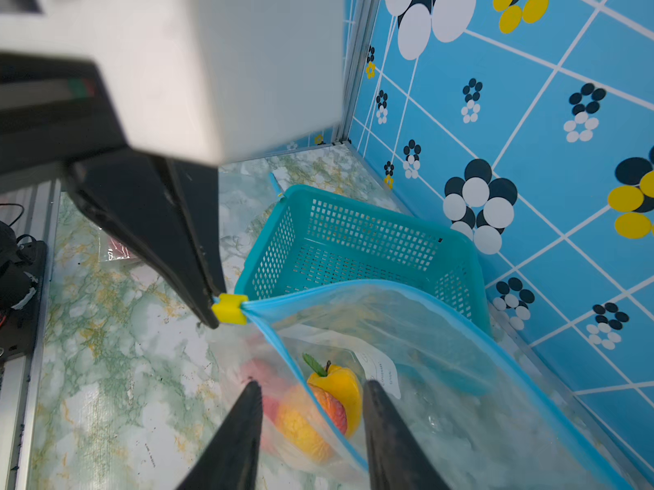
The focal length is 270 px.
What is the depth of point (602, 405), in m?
0.43
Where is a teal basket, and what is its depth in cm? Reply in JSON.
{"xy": [329, 239], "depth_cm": 58.3}
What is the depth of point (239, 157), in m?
0.04
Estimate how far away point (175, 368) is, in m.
0.40
